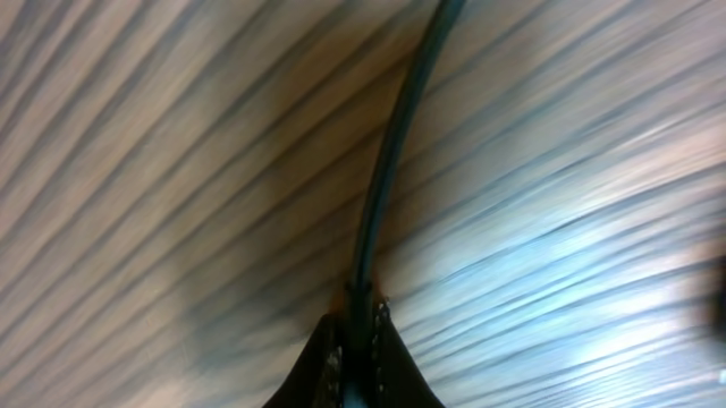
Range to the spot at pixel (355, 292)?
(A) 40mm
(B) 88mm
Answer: (B)
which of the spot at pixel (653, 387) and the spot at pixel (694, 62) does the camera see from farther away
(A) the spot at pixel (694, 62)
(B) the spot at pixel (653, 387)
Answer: (B)
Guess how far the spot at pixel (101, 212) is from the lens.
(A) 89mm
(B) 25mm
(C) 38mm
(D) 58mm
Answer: (A)
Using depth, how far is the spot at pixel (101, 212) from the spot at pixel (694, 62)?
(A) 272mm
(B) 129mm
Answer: (B)
